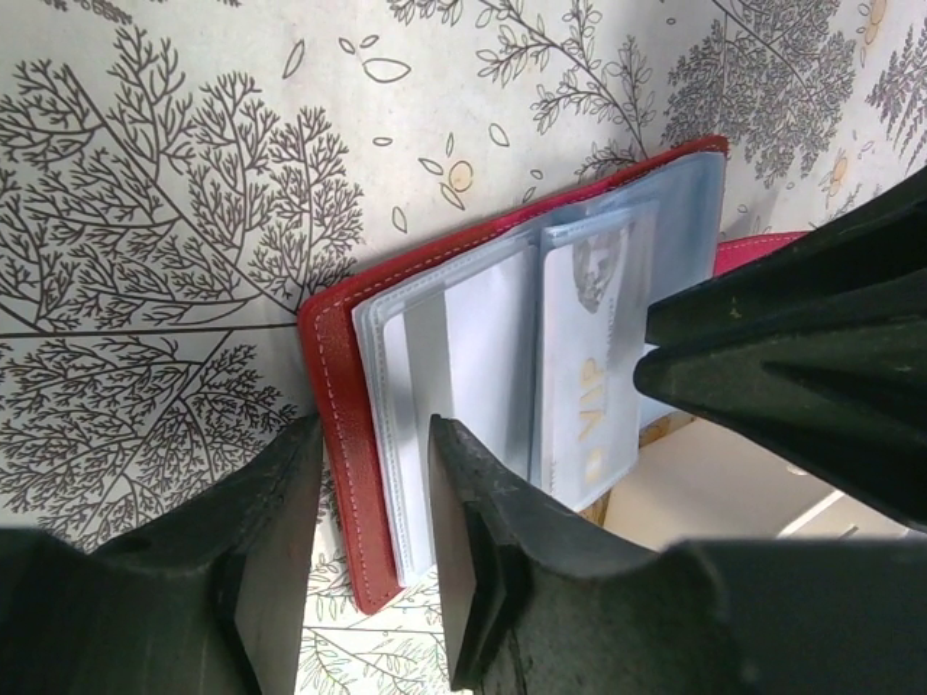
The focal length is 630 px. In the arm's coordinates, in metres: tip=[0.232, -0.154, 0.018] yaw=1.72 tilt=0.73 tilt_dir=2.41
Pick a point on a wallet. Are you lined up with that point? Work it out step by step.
Wallet: at (335, 354)
Where the gripper would land if lowered vertically: (374, 429)
Gap right in the image ≈ -0.009 m
Gap up in the image ≈ 0.022 m
Image right, in the arm's axes = (cos(yaw), sin(yaw)) = (cos(1.72), sin(1.72)) = (-0.149, 0.989)
Image up, in the arm's axes = (-sin(yaw), cos(yaw)) = (-0.989, -0.149)
Move = gap right · image right + gap up · image up = -0.009 · (-0.149, 0.989) + 0.022 · (-0.989, -0.149) = (-0.020, -0.012) m
Target = tip + move = (0.232, -0.154) + (-0.020, -0.012) = (0.212, -0.166) m
Length of the move = √((-0.020)² + (-0.012)²) = 0.023 m
Lined up (within 0.02 m)? 0.023 ≥ 0.02, so no
